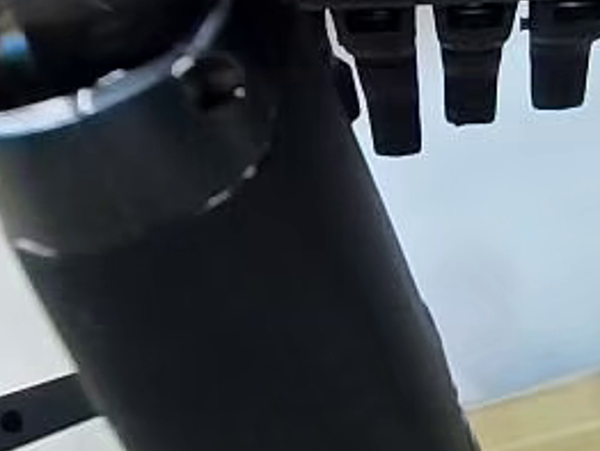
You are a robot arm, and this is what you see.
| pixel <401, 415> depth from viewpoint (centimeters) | 7.1 |
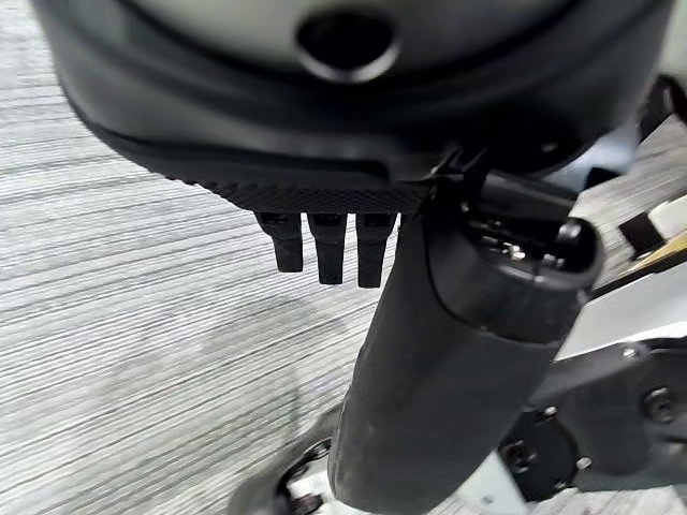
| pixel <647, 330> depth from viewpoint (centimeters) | 21.8 |
